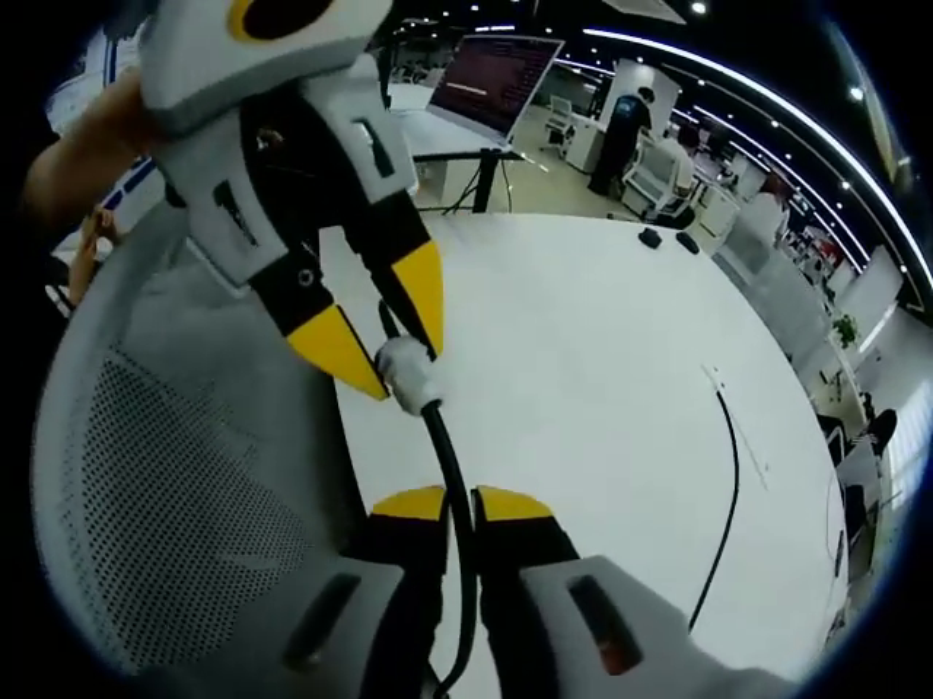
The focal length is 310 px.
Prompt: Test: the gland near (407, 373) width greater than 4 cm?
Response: No

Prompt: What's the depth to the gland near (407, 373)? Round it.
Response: 11 cm

